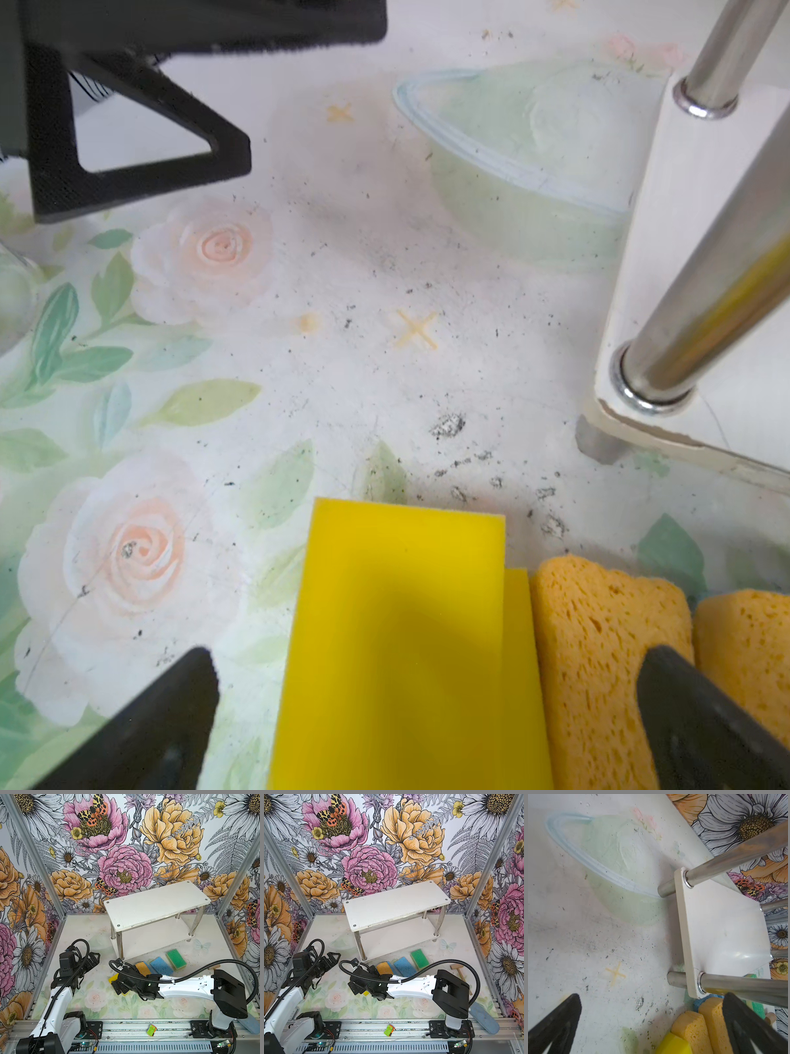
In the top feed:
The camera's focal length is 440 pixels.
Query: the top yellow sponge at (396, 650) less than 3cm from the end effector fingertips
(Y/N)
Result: N
